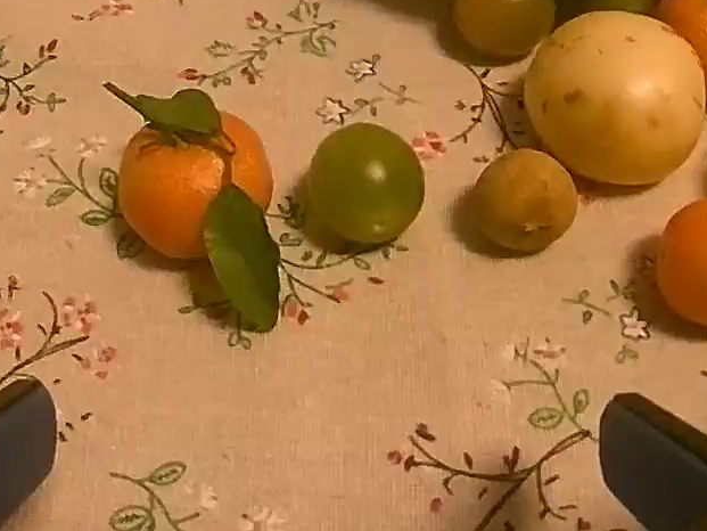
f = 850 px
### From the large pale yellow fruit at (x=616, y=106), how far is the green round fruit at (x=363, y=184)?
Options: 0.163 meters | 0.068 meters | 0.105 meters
0.068 meters

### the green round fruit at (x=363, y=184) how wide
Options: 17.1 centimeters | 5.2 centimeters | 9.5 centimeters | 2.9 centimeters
2.9 centimeters

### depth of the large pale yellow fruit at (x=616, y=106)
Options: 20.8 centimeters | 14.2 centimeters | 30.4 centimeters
20.8 centimeters

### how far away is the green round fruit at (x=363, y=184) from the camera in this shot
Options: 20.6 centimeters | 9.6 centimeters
20.6 centimeters

